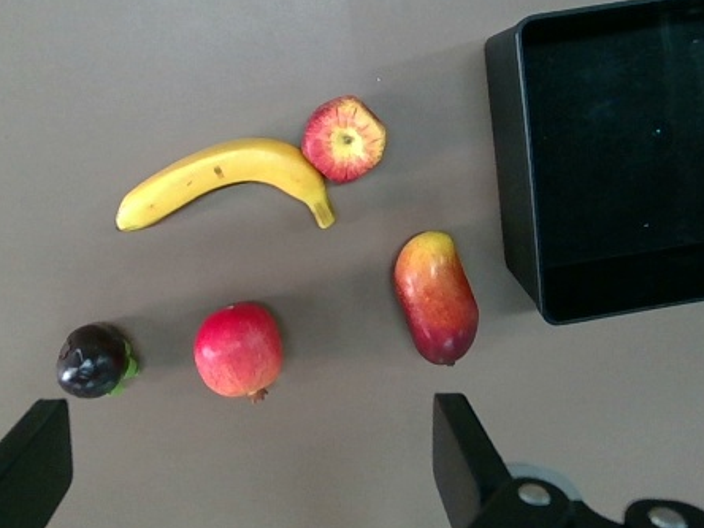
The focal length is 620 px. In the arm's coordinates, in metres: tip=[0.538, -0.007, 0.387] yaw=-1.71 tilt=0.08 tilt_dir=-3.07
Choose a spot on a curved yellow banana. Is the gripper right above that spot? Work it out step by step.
Curved yellow banana: at (225, 178)
Where the gripper would land: (275, 177)
Gap right in the image ~ -0.042 m
Gap up in the image ~ 0.001 m
Image right, in the arm's axes = (cos(yaw), sin(yaw)) = (cos(-1.71), sin(-1.71)) = (-0.139, -0.990)
Image up, in the arm's axes = (-sin(yaw), cos(yaw)) = (0.990, -0.139)
Move = gap right * image right + gap up * image up = -0.042 * (-0.139, -0.990) + 0.001 * (0.990, -0.139) = (0.007, 0.041) m
Target = tip + move = (0.538, -0.007) + (0.007, 0.041) = (0.545, 0.034) m
Length of the move = sqrt(0.007**2 + 0.041**2) = 0.042 m
Lined up (within 0.02 m)? 0.042 >= 0.02, so no
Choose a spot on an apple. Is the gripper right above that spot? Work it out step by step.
Apple: at (344, 137)
Where the gripper would land: (275, 177)
Gap right in the image ~ 0.058 m
Gap up in the image ~ 0.036 m
Image right, in the arm's axes = (cos(yaw), sin(yaw)) = (cos(-1.71), sin(-1.71)) = (-0.139, -0.990)
Image up, in the arm's axes = (-sin(yaw), cos(yaw)) = (0.990, -0.139)
Move = gap right * image right + gap up * image up = 0.058 * (-0.139, -0.990) + 0.036 * (0.990, -0.139) = (0.028, -0.062) m
Target = tip + move = (0.538, -0.007) + (0.028, -0.062) = (0.566, -0.069) m
Length of the move = sqrt(0.028**2 + (-0.062)**2) = 0.068 m
Lined up (within 0.02 m)? 0.068 >= 0.02, so no
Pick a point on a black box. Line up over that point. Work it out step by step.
Black box: at (506, 172)
Where the gripper would land: (275, 177)
Gap right in the image ~ 0.200 m
Gap up in the image ~ -0.001 m
Image right, in the arm's axes = (cos(yaw), sin(yaw)) = (cos(-1.71), sin(-1.71)) = (-0.139, -0.990)
Image up, in the arm's axes = (-sin(yaw), cos(yaw)) = (0.990, -0.139)
Move = gap right * image right + gap up * image up = 0.200 * (-0.139, -0.990) + (-0.001) * (0.990, -0.139) = (-0.029, -0.198) m
Target = tip + move = (0.538, -0.007) + (-0.029, -0.198) = (0.509, -0.205) m
Length of the move = sqrt((-0.029)**2 + (-0.198)**2) = 0.200 m
Lined up already (within 0.02 m)? 0.200 >= 0.02, so no
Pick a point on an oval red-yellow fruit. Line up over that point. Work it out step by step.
Oval red-yellow fruit: at (435, 295)
Where the gripper would land: (275, 177)
Gap right in the image ~ 0.135 m
Gap up in the image ~ -0.104 m
Image right, in the arm's axes = (cos(yaw), sin(yaw)) = (cos(-1.71), sin(-1.71)) = (-0.139, -0.990)
Image up, in the arm's axes = (-sin(yaw), cos(yaw)) = (0.990, -0.139)
Move = gap right * image right + gap up * image up = 0.135 * (-0.139, -0.990) + (-0.104) * (0.990, -0.139) = (-0.122, -0.119) m
Target = tip + move = (0.538, -0.007) + (-0.122, -0.119) = (0.416, -0.126) m
Length of the move = sqrt((-0.122)**2 + (-0.119)**2) = 0.170 m
Lined up already (within 0.02 m)? 0.170 >= 0.02, so no
